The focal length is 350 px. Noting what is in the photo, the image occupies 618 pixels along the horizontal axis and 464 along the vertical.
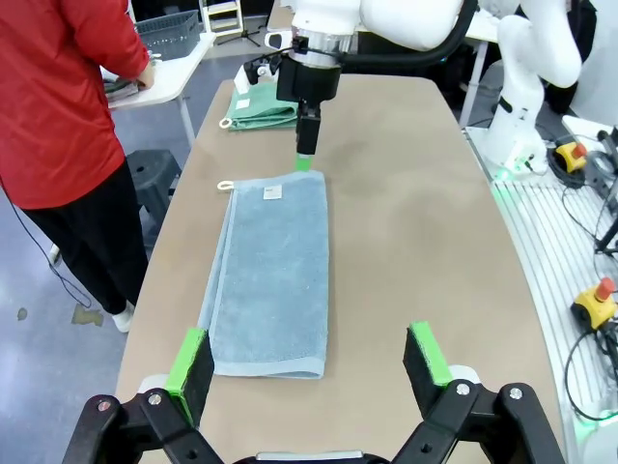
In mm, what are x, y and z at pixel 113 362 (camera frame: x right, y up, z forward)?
(-839, -537, 1288)

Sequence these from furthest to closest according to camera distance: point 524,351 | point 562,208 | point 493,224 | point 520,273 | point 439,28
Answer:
point 562,208 → point 493,224 → point 520,273 → point 524,351 → point 439,28

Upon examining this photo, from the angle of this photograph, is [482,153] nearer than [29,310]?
Yes

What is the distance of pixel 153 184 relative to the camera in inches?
51.89

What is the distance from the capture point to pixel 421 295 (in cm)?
47.5

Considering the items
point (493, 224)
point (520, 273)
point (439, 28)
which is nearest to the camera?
point (439, 28)

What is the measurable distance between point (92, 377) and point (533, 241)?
166.6 centimetres

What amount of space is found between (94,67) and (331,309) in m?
0.68

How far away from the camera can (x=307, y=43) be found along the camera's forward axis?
1.352ft

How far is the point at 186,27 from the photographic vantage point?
104.8 centimetres

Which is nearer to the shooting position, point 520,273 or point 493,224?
point 520,273

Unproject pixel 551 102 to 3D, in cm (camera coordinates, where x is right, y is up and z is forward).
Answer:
(232.8, 129.2, 259.1)

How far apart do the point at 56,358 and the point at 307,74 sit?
5.369 ft

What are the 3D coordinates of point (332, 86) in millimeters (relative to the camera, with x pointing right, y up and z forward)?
(35, 215, 466)

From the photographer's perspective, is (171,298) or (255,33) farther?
(255,33)

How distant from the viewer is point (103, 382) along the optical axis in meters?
1.23

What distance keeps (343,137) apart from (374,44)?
143.3 centimetres

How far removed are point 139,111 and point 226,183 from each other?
8.180 ft

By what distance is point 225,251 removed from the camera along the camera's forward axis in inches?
20.74

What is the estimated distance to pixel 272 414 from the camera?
37.9cm

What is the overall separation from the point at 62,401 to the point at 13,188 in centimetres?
106.2

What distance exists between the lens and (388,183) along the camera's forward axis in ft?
2.03

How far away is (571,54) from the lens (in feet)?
1.60
